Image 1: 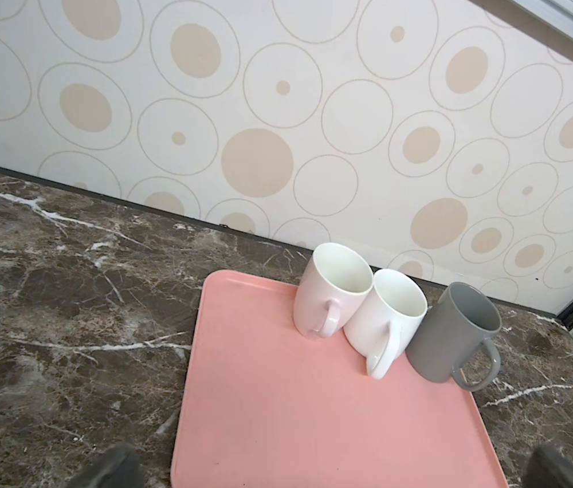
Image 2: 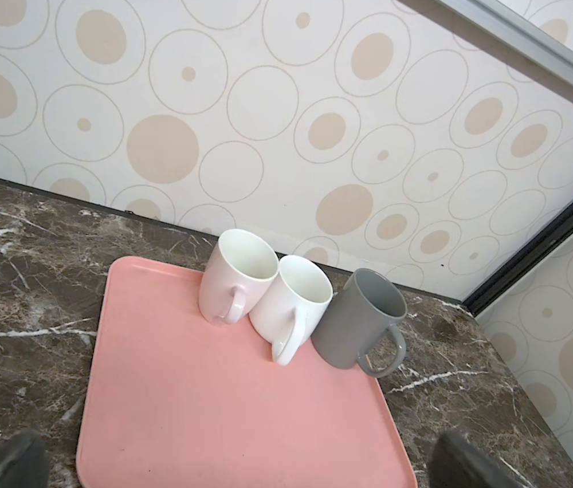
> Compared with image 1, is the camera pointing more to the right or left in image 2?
Right.
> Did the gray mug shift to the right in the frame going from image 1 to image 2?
No.
